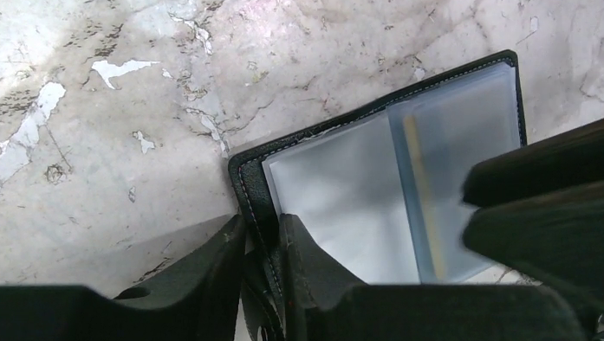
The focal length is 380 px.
Prompt: Which sits in front relative to the camera, the spot at pixel (x=426, y=214) or the spot at pixel (x=271, y=34)?
Response: spot at pixel (x=271, y=34)

Prompt: Depth of the spot at pixel (x=484, y=279) from the viewer? Measure in cm. Number only.
Response: 22.3

Prompt: Quick one: depth of the spot at pixel (x=268, y=327)? Measure in cm. Number only.
Response: 16.2

